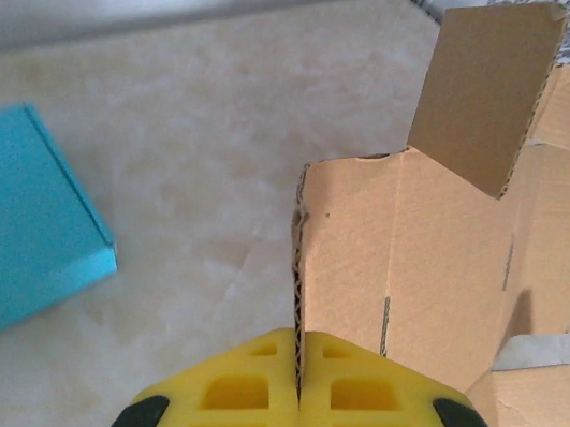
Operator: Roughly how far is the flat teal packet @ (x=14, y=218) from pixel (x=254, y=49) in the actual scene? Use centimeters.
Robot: I'd say 30.0 centimeters.
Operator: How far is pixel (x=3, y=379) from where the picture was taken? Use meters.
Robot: Its depth is about 0.228 meters.
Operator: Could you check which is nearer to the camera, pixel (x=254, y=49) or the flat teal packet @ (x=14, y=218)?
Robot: It looks like the flat teal packet @ (x=14, y=218) is nearer.
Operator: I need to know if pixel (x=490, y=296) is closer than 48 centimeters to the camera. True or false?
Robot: True.
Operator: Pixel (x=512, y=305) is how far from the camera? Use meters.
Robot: The camera is 0.271 meters from pixel (x=512, y=305).
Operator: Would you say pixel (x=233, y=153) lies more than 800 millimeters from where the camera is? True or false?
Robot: False.
